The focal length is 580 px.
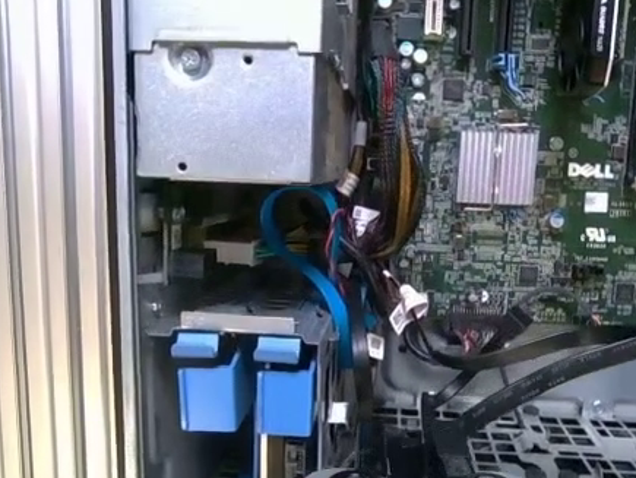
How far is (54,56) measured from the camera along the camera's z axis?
1.248ft

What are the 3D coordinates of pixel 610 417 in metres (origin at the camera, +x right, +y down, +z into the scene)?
(0.186, 0.113, 0.349)

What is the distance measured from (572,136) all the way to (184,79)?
0.22 meters

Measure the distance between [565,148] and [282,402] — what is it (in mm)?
218

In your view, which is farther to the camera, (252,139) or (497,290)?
(497,290)

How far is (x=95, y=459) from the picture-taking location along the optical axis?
0.41 m

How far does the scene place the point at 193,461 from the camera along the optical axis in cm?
29.1

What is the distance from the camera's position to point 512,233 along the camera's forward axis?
333 mm

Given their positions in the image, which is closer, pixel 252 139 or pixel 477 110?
pixel 252 139

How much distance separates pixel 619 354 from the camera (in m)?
0.18

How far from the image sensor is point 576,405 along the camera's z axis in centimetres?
35.5

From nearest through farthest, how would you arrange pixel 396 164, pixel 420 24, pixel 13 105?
pixel 396 164 → pixel 420 24 → pixel 13 105

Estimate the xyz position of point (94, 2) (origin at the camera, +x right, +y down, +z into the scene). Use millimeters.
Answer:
(-138, -147, 374)

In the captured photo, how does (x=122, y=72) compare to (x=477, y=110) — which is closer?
(x=122, y=72)

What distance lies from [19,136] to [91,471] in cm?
23.4

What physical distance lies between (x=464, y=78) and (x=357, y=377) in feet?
0.59

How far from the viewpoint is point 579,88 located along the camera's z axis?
0.27m

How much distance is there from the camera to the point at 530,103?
1.058 ft

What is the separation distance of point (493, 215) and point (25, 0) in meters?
0.32

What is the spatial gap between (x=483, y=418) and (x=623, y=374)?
0.735 feet

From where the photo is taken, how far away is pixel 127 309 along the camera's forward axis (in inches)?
8.33

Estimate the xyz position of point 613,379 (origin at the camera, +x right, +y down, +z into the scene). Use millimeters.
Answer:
(187, 89, 349)

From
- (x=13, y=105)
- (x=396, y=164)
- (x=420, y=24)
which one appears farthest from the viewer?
(x=13, y=105)
